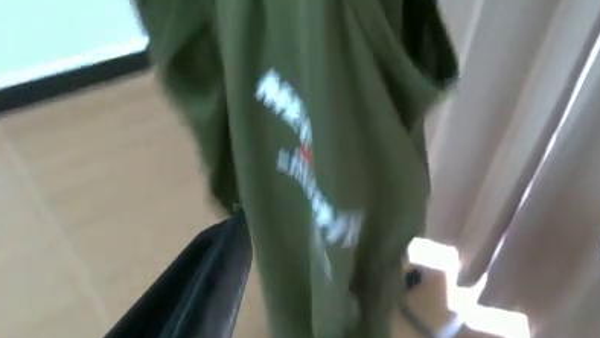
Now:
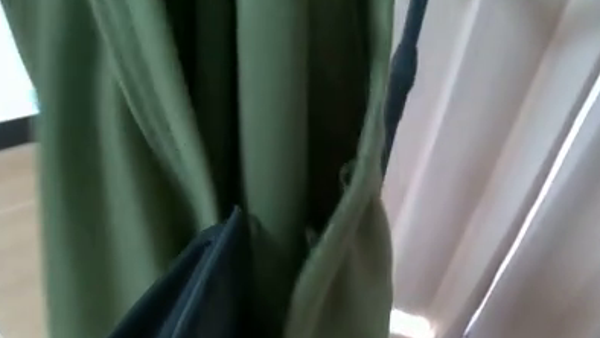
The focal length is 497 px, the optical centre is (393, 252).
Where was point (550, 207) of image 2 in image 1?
[569, 135]
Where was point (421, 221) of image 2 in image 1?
[449, 154]
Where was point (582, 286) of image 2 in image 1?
[599, 211]
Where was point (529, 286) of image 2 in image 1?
[550, 214]
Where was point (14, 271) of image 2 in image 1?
[84, 207]
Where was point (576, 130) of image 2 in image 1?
[592, 58]
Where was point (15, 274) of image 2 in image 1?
[85, 210]
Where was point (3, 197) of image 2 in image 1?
[69, 141]
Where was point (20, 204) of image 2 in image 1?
[84, 147]
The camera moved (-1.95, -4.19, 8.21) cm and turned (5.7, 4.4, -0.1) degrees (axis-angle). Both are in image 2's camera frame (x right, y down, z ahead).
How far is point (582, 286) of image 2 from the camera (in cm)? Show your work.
Same point in image 1: (599, 211)
Lens distortion: small
Corrected for the turn = (599, 211) rotated by (-5.7, -4.4, 0.1) degrees = (555, 261)
Parallax in x = 555 - 582 = -27 px
Pixels from centre = 555 - 393 = 162 px
Depth = (focal length × move right - pixels from centre × move ahead) / parallax = (497 × (-1.95) - 162 × 8.21) / (-27) = (-969.15 - 1330.02) / (-27) = -2299.17 / (-27) = 85.2 cm
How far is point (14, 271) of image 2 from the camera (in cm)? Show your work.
Same point in image 1: (84, 207)
Lens distortion: too large to triangulate
Estimated depth ≈ 118.2 cm
